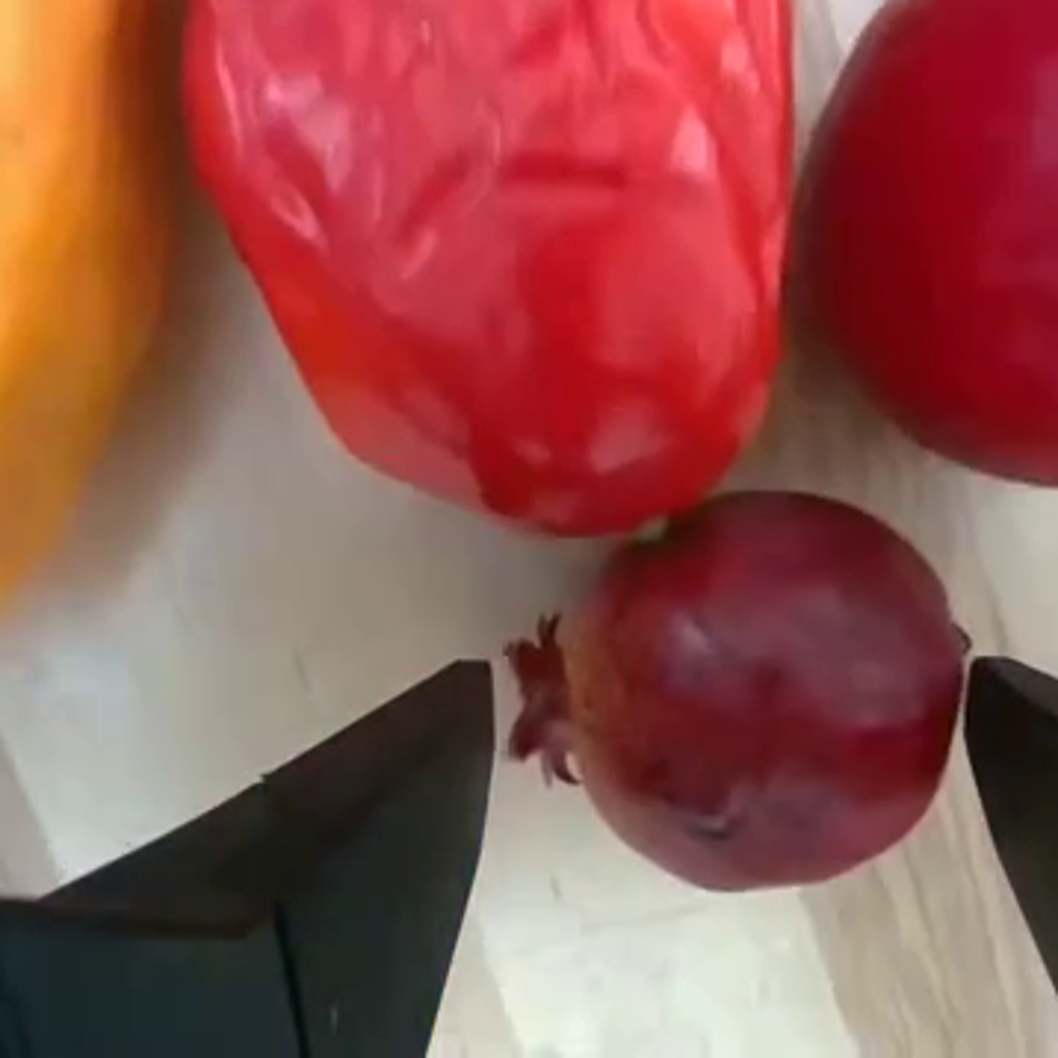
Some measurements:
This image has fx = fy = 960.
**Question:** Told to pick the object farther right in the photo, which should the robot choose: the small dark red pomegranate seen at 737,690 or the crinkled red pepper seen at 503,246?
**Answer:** the small dark red pomegranate

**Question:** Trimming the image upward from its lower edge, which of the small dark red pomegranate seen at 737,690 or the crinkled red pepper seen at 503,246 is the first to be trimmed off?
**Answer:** the small dark red pomegranate

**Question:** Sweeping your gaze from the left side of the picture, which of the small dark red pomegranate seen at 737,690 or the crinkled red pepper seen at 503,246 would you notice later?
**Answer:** the small dark red pomegranate

